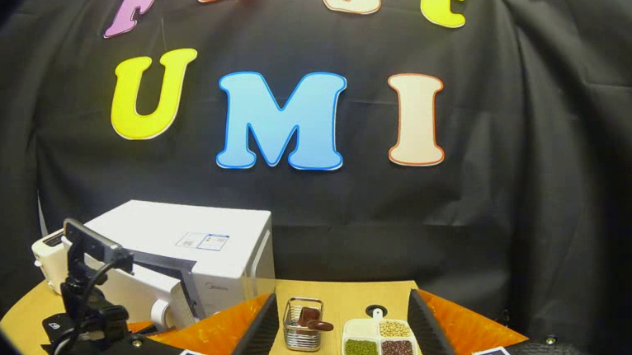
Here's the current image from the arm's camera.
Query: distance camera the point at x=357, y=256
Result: 68.7 cm
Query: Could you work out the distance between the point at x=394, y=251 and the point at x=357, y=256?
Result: 10.6 cm
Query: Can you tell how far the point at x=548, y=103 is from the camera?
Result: 51.5 cm
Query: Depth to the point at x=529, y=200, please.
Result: 58.0 cm
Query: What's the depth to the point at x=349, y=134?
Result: 66.0 cm
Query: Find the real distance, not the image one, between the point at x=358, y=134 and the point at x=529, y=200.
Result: 55.4 cm
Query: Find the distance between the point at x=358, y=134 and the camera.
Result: 66.0 cm
